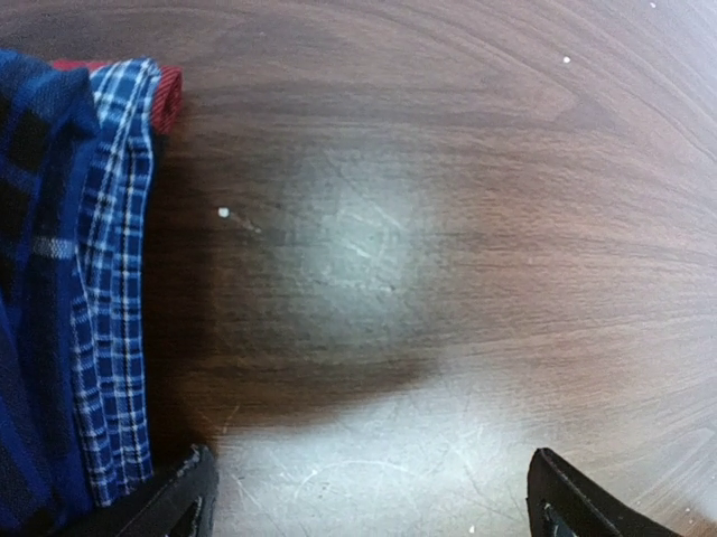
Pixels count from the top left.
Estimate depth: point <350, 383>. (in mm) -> 110 mm
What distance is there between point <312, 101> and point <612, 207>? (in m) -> 0.127 m
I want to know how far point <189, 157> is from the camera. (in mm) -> 91 mm
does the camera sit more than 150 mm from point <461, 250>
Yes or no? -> No
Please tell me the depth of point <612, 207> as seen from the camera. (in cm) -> 13.6 cm
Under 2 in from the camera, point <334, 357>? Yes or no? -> No
